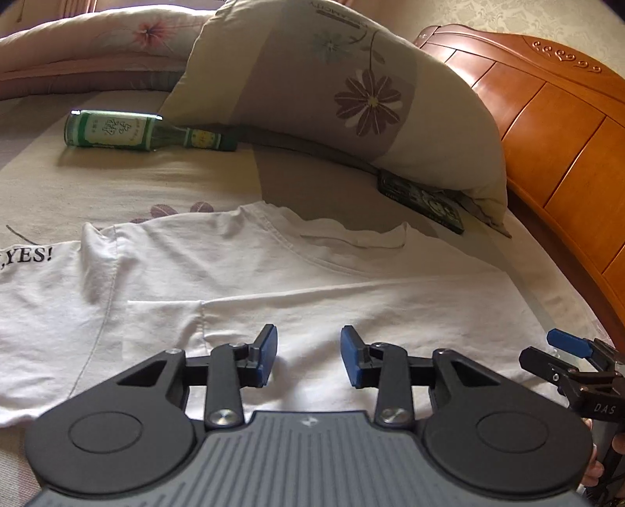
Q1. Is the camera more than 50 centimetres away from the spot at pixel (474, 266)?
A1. no

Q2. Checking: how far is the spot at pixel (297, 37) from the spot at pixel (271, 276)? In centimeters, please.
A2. ~35 centimetres

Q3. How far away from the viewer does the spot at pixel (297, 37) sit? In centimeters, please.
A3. ~32 centimetres

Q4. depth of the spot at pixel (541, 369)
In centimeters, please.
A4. ~15 centimetres

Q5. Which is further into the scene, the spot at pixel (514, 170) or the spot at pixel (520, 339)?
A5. the spot at pixel (514, 170)

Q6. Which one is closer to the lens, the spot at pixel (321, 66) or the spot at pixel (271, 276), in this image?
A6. the spot at pixel (271, 276)

